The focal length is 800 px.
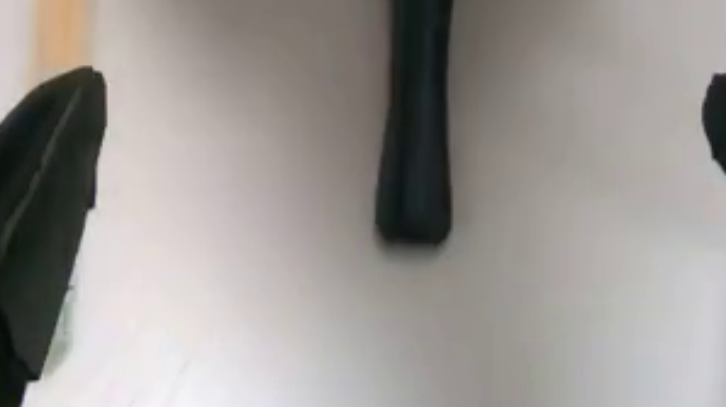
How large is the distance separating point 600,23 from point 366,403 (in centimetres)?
13.8

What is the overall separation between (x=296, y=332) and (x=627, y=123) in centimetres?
12.2

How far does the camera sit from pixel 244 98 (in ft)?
0.814

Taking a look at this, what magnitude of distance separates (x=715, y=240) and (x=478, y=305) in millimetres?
76

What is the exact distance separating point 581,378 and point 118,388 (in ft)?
0.473

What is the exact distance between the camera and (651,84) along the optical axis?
0.247 meters

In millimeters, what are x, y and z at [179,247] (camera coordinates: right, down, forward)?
(-58, 13, 253)

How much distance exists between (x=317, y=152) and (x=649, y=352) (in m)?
0.119

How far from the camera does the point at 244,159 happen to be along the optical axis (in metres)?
0.250

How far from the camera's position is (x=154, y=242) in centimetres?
25.3

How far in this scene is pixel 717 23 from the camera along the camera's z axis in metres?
0.243

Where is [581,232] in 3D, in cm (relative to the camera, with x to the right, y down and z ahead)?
(6.8, 0.8, 25.2)

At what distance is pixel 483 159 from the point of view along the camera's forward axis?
9.85 inches

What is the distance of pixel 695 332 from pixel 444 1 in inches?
5.04

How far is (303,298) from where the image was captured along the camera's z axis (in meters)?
0.255

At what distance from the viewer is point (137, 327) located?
0.839ft

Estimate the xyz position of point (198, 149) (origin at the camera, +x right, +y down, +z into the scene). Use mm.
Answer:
(-52, -17, 250)

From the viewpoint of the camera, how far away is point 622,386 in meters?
0.255
